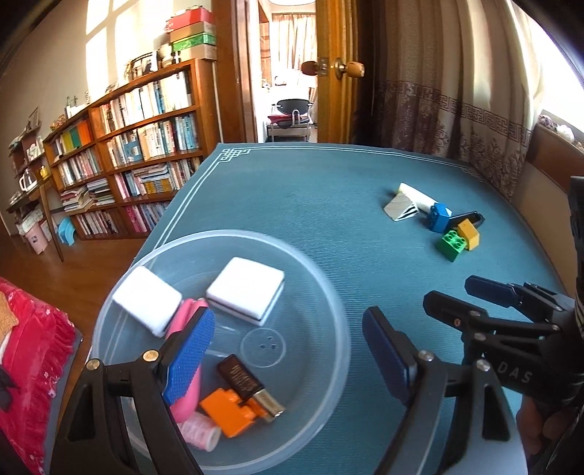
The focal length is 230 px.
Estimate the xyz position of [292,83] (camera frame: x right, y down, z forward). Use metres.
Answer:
(0.092, -3.103, 3.352)

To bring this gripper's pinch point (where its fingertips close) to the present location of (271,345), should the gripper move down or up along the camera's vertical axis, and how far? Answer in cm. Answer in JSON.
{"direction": "down", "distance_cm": 4.3}

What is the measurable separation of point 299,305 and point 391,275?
10.6 cm

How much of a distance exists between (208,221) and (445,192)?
426 mm

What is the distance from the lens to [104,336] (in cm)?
14.1

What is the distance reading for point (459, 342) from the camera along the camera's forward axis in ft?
0.515

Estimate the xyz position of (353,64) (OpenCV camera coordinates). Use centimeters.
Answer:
(17.6, -49.5, 42.6)

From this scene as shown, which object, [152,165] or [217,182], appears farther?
[152,165]

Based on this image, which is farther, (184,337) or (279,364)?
(279,364)

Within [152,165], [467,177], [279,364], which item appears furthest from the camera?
[152,165]

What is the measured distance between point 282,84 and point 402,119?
153.49 inches

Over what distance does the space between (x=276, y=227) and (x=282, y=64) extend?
14.481 feet

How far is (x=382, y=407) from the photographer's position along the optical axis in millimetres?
130

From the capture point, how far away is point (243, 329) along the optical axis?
0.597 feet

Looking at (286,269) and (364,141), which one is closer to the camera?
(286,269)

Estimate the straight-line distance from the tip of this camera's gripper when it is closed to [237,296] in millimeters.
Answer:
62

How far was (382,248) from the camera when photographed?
0.250 m

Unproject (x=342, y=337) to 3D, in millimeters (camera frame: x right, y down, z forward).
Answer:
(38, 61, 145)

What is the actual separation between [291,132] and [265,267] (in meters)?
2.977

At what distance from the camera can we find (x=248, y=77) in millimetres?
1042

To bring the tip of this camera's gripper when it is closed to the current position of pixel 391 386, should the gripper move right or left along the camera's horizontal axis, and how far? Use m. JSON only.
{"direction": "right", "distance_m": 0.041}

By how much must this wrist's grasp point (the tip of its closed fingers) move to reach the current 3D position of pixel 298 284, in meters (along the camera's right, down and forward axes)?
(0.010, -0.005, 0.064)

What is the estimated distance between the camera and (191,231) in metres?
0.286

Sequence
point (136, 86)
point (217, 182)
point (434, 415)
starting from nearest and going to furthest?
point (434, 415) < point (217, 182) < point (136, 86)

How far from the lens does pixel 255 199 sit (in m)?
0.333

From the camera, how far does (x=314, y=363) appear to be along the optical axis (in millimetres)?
152

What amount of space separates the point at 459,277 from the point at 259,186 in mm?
326
